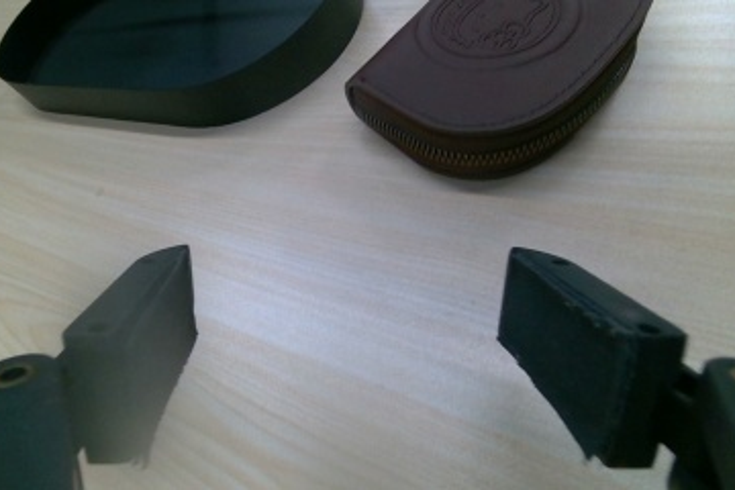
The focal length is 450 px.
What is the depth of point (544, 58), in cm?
15.6
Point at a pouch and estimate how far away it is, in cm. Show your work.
Location: (499, 70)
Opposite edges: (346, 89), (613, 89)
Size in the image = 613 - 346 = 267 px
Actual size ~ 10.0 cm
Distance = focal length * actual size / size in the image = 450 * 10.0 / 267 = 16.9 cm
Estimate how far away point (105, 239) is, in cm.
23.1
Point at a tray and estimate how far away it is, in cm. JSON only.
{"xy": [182, 101], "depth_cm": 23.2}
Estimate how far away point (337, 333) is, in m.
0.163
